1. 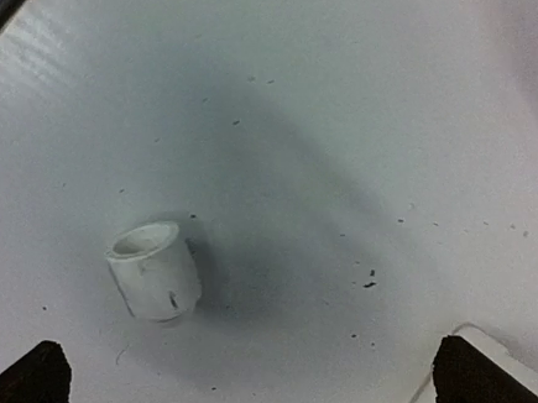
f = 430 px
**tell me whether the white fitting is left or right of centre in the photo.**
left

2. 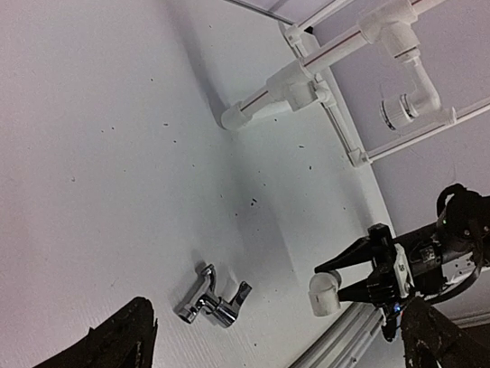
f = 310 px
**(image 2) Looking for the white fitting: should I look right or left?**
right

